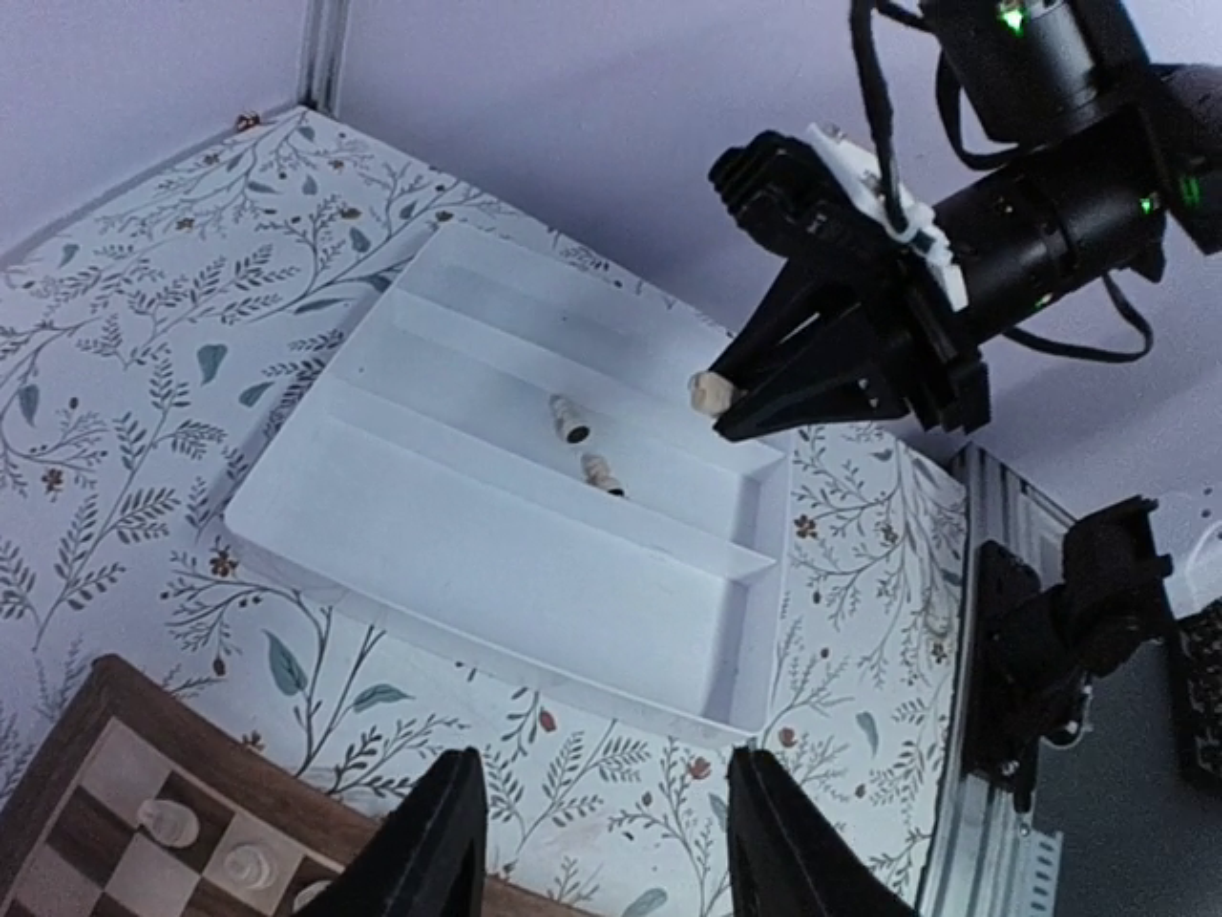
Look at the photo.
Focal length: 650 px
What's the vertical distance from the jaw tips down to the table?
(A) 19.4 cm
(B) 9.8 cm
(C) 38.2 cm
(A)
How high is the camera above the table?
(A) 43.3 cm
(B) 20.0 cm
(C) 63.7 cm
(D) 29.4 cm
(D)
